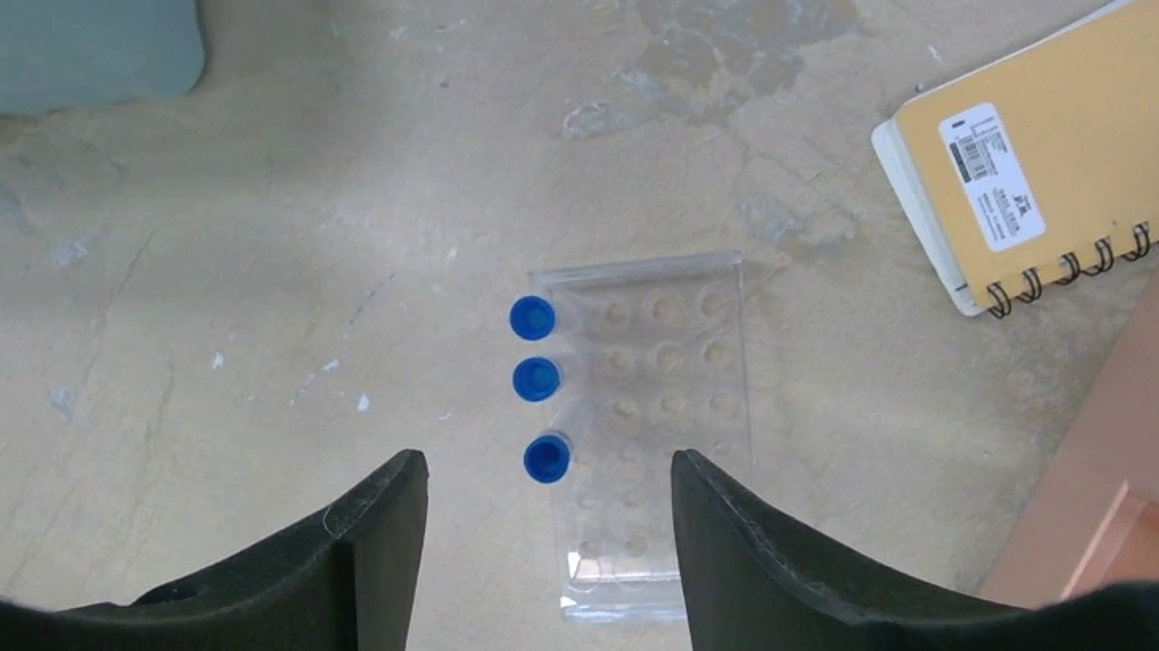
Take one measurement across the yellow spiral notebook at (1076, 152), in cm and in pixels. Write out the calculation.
Physical size ≈ 8.0 cm
Opposite edges: (1034, 45), (1118, 259)
Size in the image = √((1118 - 1034)² + (259 - 45)²) = 230 px
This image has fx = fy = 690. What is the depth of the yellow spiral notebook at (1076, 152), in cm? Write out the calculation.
Depth = focal length × physical size / size in the image = 690 × 8.0 / 230 = 24.0 cm
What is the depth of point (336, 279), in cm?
29.6
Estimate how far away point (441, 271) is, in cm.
28.9
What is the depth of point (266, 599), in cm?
7.0
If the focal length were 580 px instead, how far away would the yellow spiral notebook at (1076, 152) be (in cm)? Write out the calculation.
Depth = focal length × physical size / size in the image = 580 × 8.0 / 230 = 20.2 cm
